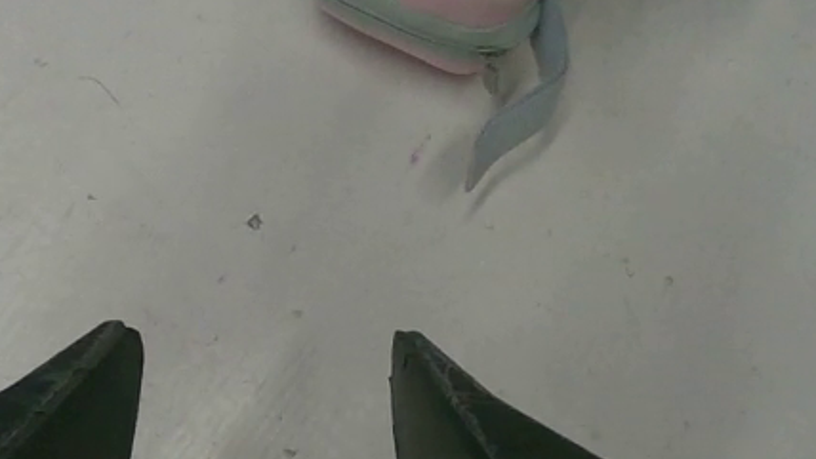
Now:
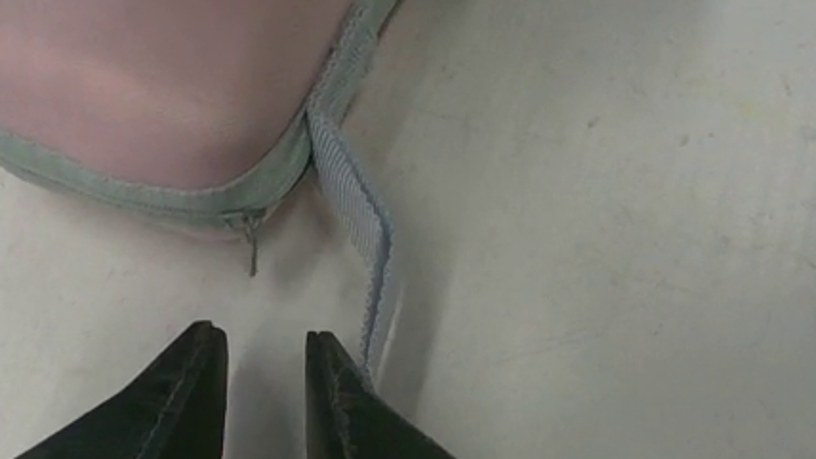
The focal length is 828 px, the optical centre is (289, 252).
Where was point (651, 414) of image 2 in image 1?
[728, 241]
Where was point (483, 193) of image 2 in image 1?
[648, 86]
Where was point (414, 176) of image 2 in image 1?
[604, 65]
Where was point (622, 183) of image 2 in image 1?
[741, 101]
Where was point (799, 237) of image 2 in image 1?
out of view
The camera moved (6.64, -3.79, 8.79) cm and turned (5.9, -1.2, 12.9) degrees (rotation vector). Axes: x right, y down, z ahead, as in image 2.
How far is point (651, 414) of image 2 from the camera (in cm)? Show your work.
In image 1: (728, 241)
Lens distortion: small
Corrected for the turn = (728, 241) rotated by (-5.9, 1.2, -12.9) degrees = (745, 225)
Disparity in y = 225 - 414 = -189 px
Pixels from centre = 225 - 252 = -27 px
Depth = (focal length × move down - pixels from centre × move ahead) / disparity = (828 × (-3.79) - (-27) × 8.79) / (-189) = (-3138.12 - (-237.33)) / (-189) = -2900.79 / (-189) = 15.3 cm
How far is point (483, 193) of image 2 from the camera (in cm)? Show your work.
In image 1: (648, 86)
Lens distortion: small
Corrected for the turn = (648, 86) rotated by (-5.9, 1.2, -12.9) degrees = (625, 95)
Disparity in x = 625 - 483 = 142 px
Pixels from centre = 625 - 289 = 336 px
Depth = (focal length × move right - pixels from centre × move ahead) / disparity = (828 × 6.64 - 336 × 8.79) / 142 = (5497.92 - 2953.44) / 142 = 2544.48 / 142 = 17.9 cm
